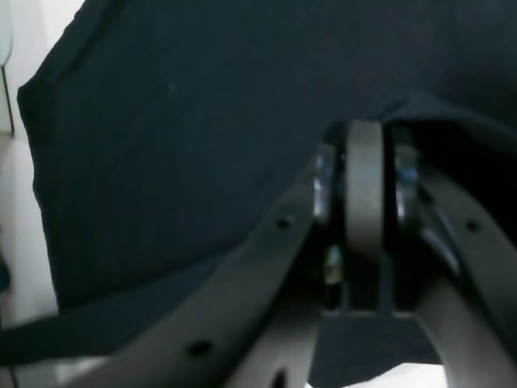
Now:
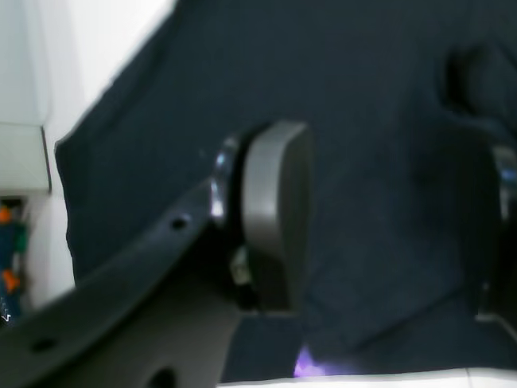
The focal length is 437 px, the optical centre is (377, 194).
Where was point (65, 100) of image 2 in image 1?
[25, 37]
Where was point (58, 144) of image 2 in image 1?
[21, 88]
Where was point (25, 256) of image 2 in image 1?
out of view
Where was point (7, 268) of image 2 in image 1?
out of view
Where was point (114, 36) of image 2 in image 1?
out of view
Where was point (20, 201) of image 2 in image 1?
out of view
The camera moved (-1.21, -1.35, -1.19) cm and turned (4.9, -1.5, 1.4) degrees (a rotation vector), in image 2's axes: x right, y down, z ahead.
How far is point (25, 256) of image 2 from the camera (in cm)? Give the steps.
Match in image 1: out of view, so can't triangulate
Estimated depth ~ 70.7 cm
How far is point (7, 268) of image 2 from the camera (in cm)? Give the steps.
Match in image 1: out of view, so can't triangulate
Estimated depth ~ 67.8 cm
